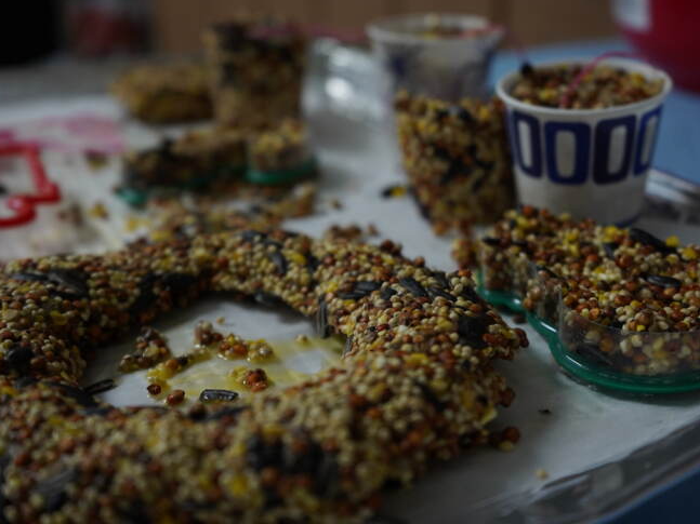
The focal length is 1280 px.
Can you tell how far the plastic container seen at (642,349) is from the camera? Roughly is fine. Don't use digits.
Three hundred seventy-two millimetres.
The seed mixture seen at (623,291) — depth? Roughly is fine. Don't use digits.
Three hundred ninety-two millimetres.
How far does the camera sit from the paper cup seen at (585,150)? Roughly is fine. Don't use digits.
Four hundred forty-one millimetres.
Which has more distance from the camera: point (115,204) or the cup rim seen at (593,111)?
Point (115,204).
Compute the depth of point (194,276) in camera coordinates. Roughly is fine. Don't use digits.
Four hundred thirty-seven millimetres.
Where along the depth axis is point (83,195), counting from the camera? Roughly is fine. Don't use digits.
Five hundred forty-five millimetres.
